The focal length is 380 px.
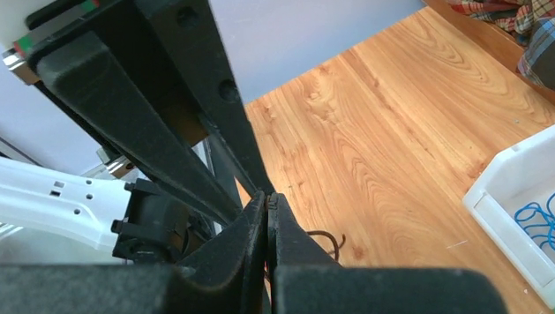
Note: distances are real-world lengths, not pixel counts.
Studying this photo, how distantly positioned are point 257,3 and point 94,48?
1.745 ft

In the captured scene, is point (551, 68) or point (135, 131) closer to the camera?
point (135, 131)

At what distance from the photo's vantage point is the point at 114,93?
0.127 m

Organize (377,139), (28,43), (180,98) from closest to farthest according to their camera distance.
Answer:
(28,43) → (180,98) → (377,139)

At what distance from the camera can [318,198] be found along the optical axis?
495 millimetres

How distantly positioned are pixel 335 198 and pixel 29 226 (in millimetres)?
333

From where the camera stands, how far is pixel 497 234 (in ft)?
1.142

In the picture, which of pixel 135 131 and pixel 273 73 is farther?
pixel 273 73

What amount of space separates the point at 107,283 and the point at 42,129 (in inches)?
28.99

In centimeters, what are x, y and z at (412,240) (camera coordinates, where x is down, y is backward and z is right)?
(9.1, -41.2, 14.8)

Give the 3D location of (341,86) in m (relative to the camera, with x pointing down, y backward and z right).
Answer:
(-0.112, -0.605, 0.102)

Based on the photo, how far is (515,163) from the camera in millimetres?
348

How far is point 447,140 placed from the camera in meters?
0.469

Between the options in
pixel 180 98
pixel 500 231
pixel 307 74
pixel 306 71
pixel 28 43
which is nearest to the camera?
pixel 28 43

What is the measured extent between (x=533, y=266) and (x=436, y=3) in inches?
17.64

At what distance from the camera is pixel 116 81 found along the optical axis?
0.412 ft

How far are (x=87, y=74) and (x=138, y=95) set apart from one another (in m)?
0.018

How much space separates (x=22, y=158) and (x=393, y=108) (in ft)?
2.056

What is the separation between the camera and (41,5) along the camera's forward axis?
118 mm

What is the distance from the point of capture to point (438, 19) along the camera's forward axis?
1.997 ft

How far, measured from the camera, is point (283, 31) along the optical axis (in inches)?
25.53

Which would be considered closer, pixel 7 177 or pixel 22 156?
pixel 7 177

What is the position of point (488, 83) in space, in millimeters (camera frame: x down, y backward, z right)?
(-98, -496, 282)
